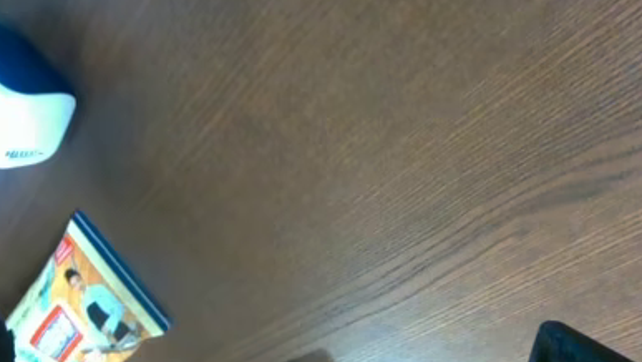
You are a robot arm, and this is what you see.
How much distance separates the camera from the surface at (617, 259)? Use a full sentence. In camera coordinates, the surface at (617, 259) has a depth of 12.0 inches.
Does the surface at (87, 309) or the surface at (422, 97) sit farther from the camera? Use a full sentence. Of the two, the surface at (87, 309) and the surface at (422, 97), the farther is the surface at (87, 309).
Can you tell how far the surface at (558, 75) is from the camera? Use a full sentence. The camera sees the surface at (558, 75) at a depth of 11.0 inches.
